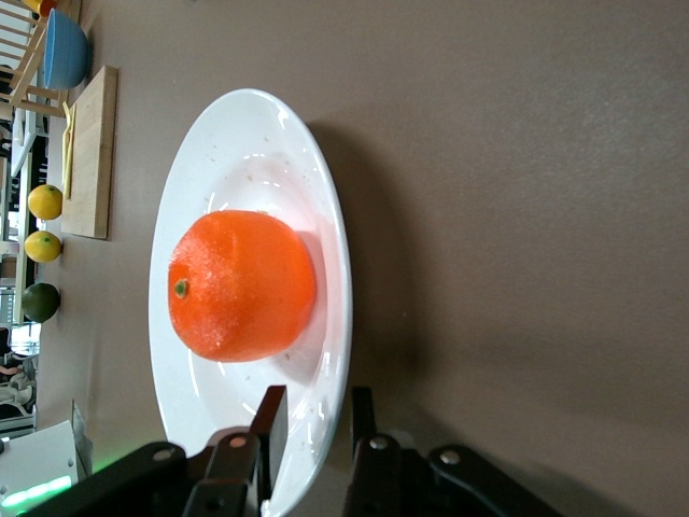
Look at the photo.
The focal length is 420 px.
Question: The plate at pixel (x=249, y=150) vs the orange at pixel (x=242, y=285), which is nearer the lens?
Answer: The orange is closest.

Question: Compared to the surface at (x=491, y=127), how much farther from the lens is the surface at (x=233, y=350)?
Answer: 3.4 centimetres more distance.

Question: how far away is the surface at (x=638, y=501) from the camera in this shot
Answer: Close to 11.0 centimetres.

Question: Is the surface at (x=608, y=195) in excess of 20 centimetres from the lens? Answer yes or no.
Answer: no

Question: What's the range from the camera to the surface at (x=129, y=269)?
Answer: 48.8 centimetres.

